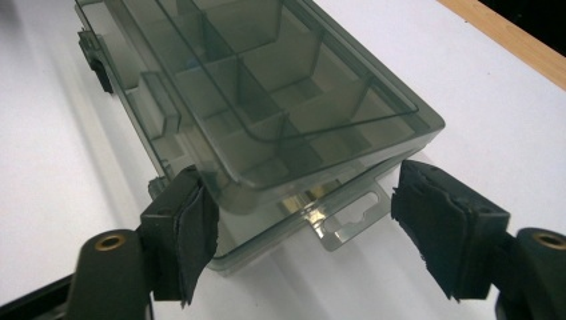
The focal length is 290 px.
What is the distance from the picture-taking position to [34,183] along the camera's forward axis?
0.156 m

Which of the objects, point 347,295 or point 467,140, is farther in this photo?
point 467,140

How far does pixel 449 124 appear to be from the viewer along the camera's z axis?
8.52 inches

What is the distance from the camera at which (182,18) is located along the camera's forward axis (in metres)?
0.181

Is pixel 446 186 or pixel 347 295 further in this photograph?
pixel 347 295

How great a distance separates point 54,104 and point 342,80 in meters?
0.189

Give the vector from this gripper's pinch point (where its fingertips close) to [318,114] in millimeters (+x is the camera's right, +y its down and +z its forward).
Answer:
(11, -33, 52)

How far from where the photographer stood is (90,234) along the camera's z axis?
0.146 meters

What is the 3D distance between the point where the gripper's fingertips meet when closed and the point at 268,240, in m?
0.030

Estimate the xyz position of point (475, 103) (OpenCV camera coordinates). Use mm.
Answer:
(156, -46, 232)

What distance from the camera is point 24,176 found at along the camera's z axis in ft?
0.516

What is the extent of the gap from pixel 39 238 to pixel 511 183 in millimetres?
280

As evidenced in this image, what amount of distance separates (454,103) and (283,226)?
0.627 feet

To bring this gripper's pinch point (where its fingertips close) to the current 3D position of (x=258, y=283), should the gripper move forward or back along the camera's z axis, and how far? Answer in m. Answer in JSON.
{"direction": "forward", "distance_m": 0.031}

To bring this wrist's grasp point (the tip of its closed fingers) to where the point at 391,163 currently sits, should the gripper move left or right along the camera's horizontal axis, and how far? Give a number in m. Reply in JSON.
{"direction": "right", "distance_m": 0.046}

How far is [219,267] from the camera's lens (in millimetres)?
91

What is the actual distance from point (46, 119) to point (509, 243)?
0.232 metres

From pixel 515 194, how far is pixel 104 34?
0.910 feet

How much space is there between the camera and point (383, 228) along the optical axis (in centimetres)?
16.7

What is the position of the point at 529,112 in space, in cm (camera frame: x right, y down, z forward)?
(20.0, -3.8, 23.3)

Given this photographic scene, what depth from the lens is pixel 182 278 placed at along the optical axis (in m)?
0.070

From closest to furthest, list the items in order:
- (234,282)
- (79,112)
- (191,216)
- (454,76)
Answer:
(191,216) < (234,282) < (79,112) < (454,76)

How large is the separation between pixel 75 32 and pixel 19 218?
0.151 meters

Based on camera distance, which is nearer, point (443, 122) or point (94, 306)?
point (94, 306)

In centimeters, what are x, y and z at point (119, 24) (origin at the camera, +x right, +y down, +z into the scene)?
(-9.5, -7.9, 16.8)

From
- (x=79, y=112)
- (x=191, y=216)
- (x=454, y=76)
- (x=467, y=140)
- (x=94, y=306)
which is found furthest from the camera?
(x=454, y=76)

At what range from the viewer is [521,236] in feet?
0.206
